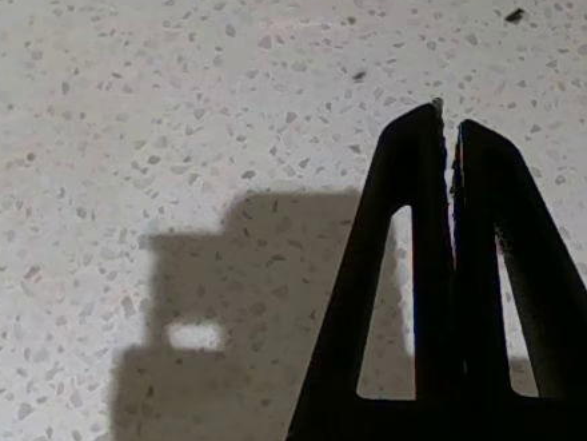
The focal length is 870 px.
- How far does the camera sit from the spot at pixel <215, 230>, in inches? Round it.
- I'd estimate 10 in.
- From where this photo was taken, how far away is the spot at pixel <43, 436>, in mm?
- I'd estimate 234 mm.
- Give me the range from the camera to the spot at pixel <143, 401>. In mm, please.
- About 237 mm.
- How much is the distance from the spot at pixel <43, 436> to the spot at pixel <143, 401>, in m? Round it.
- Approximately 0.03 m.
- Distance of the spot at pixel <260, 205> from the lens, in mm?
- I'd say 255 mm.
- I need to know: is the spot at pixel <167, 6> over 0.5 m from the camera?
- no
